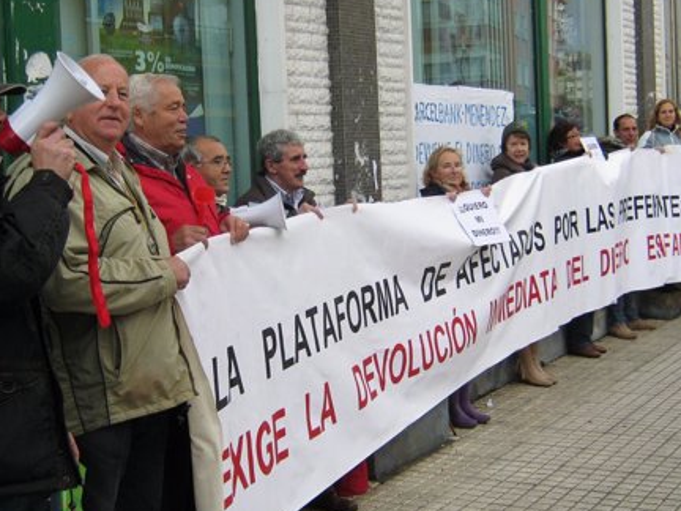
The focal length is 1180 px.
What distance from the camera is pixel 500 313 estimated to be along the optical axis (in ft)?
23.8

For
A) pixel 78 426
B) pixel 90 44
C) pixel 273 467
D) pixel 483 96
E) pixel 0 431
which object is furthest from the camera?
pixel 483 96

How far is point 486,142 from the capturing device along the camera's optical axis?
9664 mm

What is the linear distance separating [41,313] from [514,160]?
563cm

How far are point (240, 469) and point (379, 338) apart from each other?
1.41 m

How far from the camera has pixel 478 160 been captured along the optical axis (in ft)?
31.1

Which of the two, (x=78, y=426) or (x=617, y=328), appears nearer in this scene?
(x=78, y=426)

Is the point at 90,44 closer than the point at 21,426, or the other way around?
the point at 21,426

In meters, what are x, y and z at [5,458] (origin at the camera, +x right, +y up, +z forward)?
(-0.82, -0.50, 2.91)

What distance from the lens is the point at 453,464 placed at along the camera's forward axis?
623 centimetres

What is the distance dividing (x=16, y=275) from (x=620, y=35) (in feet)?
35.3

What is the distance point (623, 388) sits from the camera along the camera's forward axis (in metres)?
7.89

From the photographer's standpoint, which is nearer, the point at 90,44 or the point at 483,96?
the point at 90,44

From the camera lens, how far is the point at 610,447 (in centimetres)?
645

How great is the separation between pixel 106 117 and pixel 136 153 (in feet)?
1.81

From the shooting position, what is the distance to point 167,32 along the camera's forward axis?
21.9 ft

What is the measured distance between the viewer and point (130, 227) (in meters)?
3.63

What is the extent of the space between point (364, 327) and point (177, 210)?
1562mm

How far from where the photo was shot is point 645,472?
5.95m

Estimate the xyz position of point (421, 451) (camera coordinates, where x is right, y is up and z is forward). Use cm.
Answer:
(44, -105, 634)

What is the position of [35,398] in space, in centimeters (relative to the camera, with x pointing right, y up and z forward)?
(-77, -36, 299)

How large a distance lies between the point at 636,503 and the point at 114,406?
287 cm

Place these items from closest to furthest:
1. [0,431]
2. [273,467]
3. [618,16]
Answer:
[0,431] < [273,467] < [618,16]
